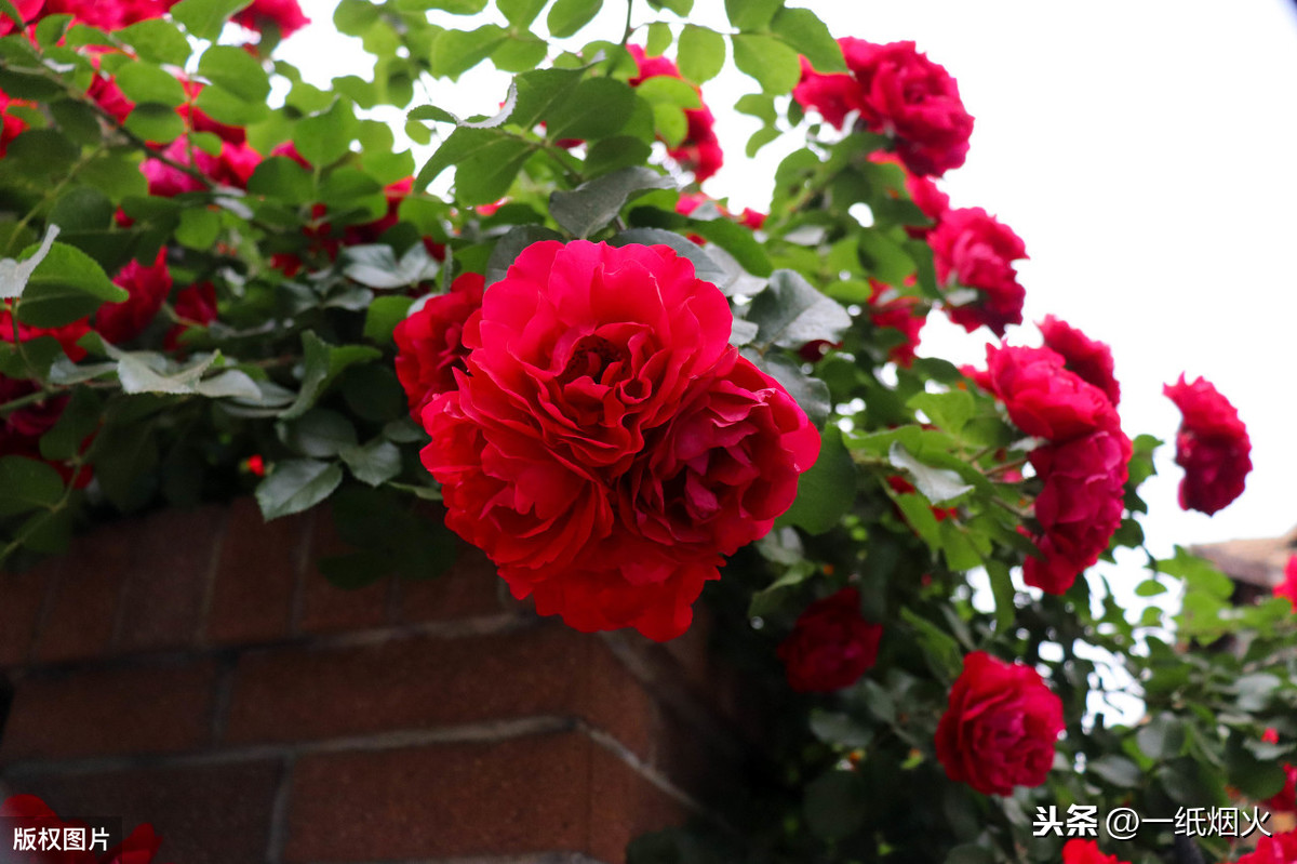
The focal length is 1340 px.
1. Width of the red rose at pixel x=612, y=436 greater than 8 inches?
no
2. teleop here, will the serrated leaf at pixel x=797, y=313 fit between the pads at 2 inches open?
yes
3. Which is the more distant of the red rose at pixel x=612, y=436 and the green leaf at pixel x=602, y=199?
the green leaf
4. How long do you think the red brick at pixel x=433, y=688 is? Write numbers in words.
seven inches
